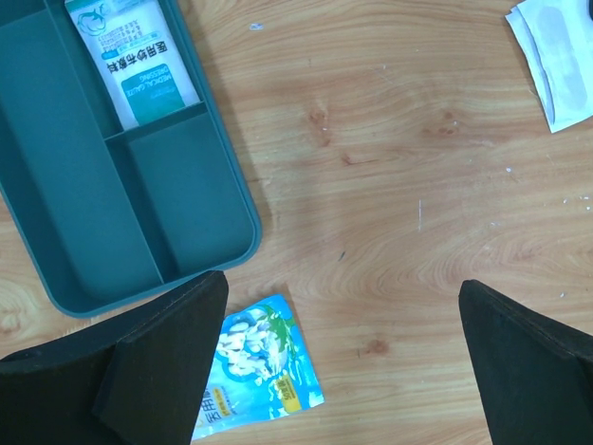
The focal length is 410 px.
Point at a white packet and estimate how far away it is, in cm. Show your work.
Pixel: (121, 26)
Edges: (97, 66), (169, 35)
Apparent size = √((169 − 97)² + (66 − 35)²) = 78 px
Actual size ≈ 5.5 cm
Depth = focal length × actual size / apparent size = 410 × 5.5 / 78 = 28.9 cm
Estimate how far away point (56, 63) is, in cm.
28.5
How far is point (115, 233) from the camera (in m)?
0.30
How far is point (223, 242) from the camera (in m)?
0.30
